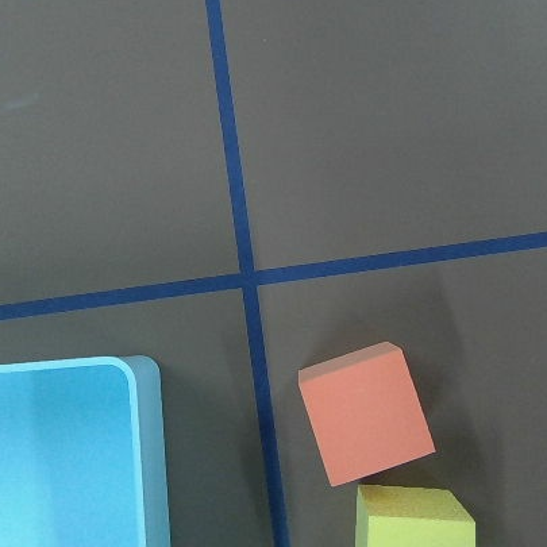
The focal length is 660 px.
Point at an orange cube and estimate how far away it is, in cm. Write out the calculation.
Pixel: (363, 405)
Edges: (313, 429), (416, 395)
Apparent size = sqrt((416 - 313)**2 + (429 - 395)**2) = 108 px
Actual size ~ 6.0 cm
Depth = focal length * actual size / apparent size = 660 * 6.0 / 108 = 36.7 cm
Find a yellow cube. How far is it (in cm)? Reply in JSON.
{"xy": [396, 516], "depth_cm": 36.3}
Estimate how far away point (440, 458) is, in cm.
42.3
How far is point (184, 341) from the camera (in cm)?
43.2
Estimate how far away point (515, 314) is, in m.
0.43
